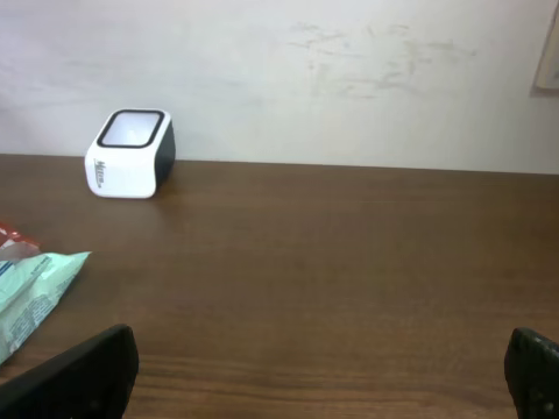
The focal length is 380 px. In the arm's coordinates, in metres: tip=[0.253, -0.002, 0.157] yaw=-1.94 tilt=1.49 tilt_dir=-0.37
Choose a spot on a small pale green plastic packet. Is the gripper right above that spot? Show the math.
Small pale green plastic packet: pixel (11, 300)
Going straight down, the gripper lands: below the image
Offset right in the image ~ -0.228 m
Offset up in the image ~ 0.145 m
Image right, in the arm's axes = (cos(yaw), sin(yaw)) = (cos(-1.94), sin(-1.94)) = (-0.361, -0.933)
Image up, in the arm's axes = (-sin(yaw), cos(yaw)) = (0.933, -0.361)
Move = offset right * image right + offset up * image up = -0.228 * (-0.361, -0.933) + 0.145 * (0.933, -0.361) = (0.218, 0.160) m
New position = tip + move = (0.253, -0.002) + (0.218, 0.160) = (0.471, 0.158) m
Distance to move = sqrt(0.218**2 + 0.160**2) = 0.270 m
Lined up (within 0.02 m)? 0.270 >= 0.02, so no
